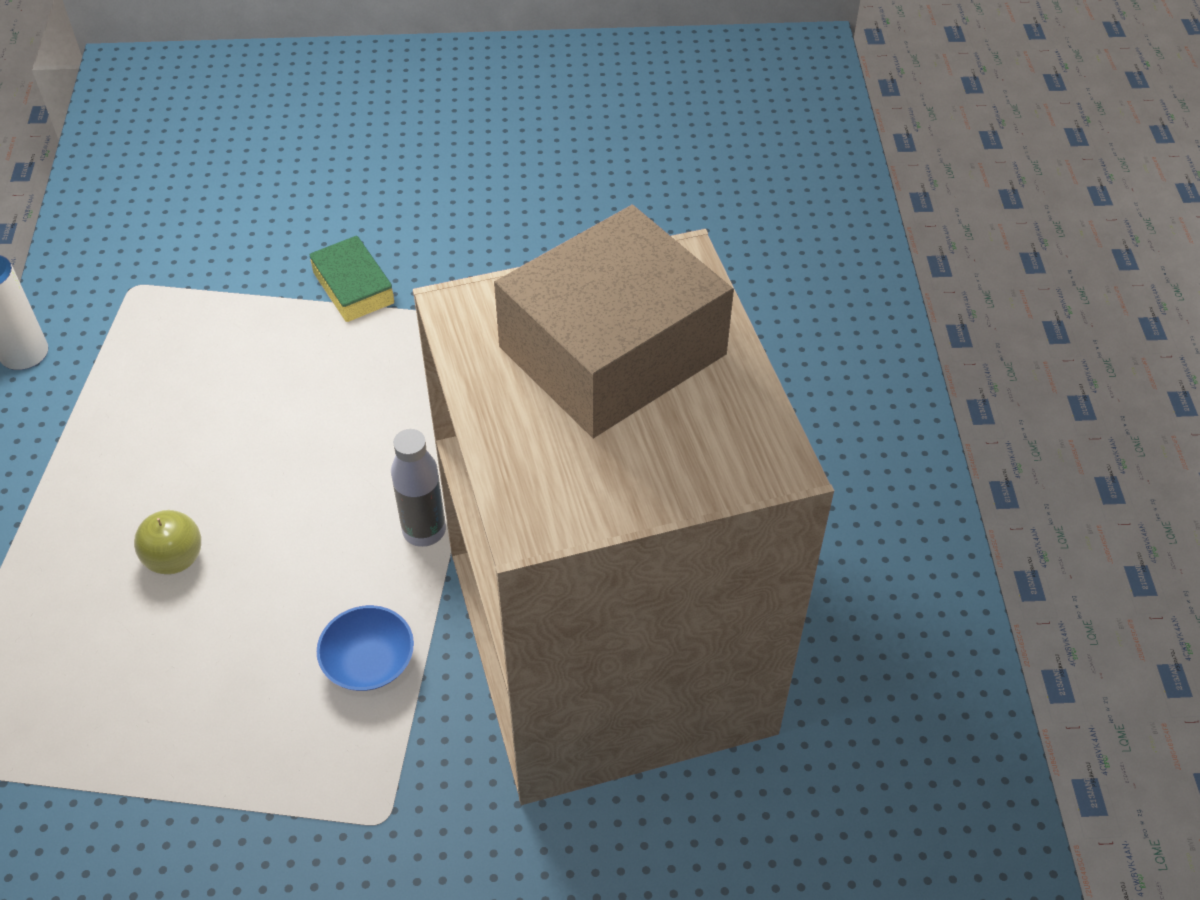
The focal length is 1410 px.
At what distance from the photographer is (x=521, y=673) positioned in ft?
3.507

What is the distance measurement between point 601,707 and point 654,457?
0.249 meters

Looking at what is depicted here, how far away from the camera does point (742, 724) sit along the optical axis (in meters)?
1.256

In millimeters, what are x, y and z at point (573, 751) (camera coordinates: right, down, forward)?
(-23, 256, 1199)

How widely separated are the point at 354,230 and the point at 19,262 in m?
1.212

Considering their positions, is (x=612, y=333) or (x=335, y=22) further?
(x=335, y=22)

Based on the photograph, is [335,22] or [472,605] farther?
[335,22]

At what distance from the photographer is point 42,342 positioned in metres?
1.561

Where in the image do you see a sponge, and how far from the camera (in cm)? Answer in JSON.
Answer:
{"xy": [352, 278], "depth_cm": 160.7}

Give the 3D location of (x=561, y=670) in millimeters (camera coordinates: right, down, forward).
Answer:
(-30, 169, 1083)

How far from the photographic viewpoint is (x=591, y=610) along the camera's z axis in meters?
1.027

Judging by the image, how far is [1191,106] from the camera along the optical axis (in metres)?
2.910

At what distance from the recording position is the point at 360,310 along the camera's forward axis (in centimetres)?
160.3

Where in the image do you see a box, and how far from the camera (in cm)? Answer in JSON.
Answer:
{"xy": [613, 319], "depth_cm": 99.8}

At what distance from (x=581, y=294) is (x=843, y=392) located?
23.84 inches

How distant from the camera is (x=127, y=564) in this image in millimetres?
1406

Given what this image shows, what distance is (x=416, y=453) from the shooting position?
4.313 feet

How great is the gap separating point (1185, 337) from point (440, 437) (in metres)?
1.739

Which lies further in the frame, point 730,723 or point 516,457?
point 730,723
